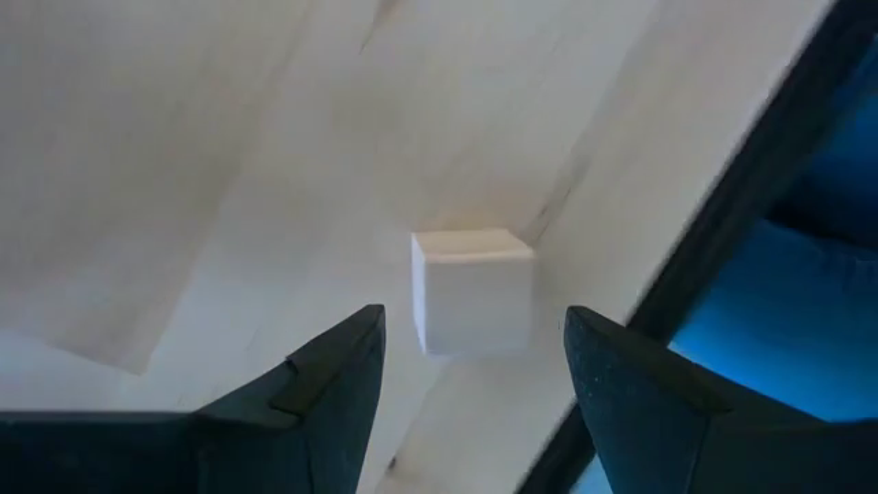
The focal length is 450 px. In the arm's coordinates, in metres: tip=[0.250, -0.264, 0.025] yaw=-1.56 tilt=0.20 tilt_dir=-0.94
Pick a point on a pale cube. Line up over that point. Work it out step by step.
Pale cube: at (472, 291)
Going straight down, the gripper lands at: (474, 315)
Error right in the image ~ -0.001 m
Error up in the image ~ 0.006 m
Image right, in the arm's axes = (cos(yaw), sin(yaw)) = (cos(-1.56), sin(-1.56)) = (0.011, -1.000)
Image up, in the arm's axes = (-sin(yaw), cos(yaw)) = (1.000, 0.011)
Move = error right * image right + error up * image up = -0.001 * (0.011, -1.000) + 0.006 * (1.000, 0.011) = (0.006, 0.001) m
Target = tip + move = (0.250, -0.264) + (0.006, 0.001) = (0.256, -0.263) m
Distance to move = sqrt(0.006**2 + 0.001**2) = 0.006 m
Already lined up (within 0.02 m)? 0.006 < 0.02, so yes
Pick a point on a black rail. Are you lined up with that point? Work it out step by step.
Black rail: at (686, 261)
Going straight down, the gripper lands at: (474, 315)
Error right in the image ~ 0.086 m
Error up in the image ~ 0.002 m
Image right, in the arm's axes = (cos(yaw), sin(yaw)) = (cos(-1.56), sin(-1.56)) = (0.011, -1.000)
Image up, in the arm's axes = (-sin(yaw), cos(yaw)) = (1.000, 0.011)
Move = error right * image right + error up * image up = 0.086 * (0.011, -1.000) + 0.002 * (1.000, 0.011) = (0.003, -0.086) m
Target = tip + move = (0.250, -0.264) + (0.003, -0.086) = (0.253, -0.350) m
Distance to move = sqrt(0.003**2 + (-0.086)**2) = 0.086 m
Lined up (within 0.02 m)? 0.086 >= 0.02, so no
